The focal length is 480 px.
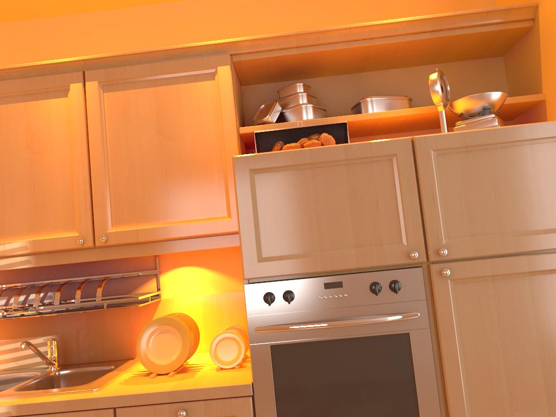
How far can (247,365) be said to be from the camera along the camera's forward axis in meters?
1.80

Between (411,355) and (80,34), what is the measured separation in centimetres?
204

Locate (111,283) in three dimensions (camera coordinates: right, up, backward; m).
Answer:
(-0.76, -0.34, -2.19)

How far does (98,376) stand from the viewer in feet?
6.58

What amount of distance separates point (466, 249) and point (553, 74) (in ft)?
2.63

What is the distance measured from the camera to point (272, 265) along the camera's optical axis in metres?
1.56

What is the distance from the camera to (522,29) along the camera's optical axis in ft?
6.27

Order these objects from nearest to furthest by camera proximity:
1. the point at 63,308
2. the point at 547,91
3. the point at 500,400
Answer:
the point at 500,400, the point at 547,91, the point at 63,308

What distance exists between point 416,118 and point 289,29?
0.76 meters

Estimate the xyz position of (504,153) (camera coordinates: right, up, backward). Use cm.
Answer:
(73, 18, -156)

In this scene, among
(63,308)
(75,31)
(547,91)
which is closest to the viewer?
(547,91)

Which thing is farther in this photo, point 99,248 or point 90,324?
point 90,324

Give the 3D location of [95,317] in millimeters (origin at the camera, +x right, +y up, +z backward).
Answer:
(-826, -495, -2178)

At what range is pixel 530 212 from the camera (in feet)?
5.06

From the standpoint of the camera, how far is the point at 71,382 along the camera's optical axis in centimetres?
201

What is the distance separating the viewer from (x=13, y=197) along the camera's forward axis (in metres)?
1.92

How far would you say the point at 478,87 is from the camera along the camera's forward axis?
218 centimetres

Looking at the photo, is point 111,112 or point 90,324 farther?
point 90,324

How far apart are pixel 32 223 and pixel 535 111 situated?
2.07 m

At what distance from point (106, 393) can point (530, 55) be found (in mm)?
2037

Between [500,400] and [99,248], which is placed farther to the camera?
[99,248]

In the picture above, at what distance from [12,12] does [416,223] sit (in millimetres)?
2067

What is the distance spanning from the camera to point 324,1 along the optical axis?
2.26 meters
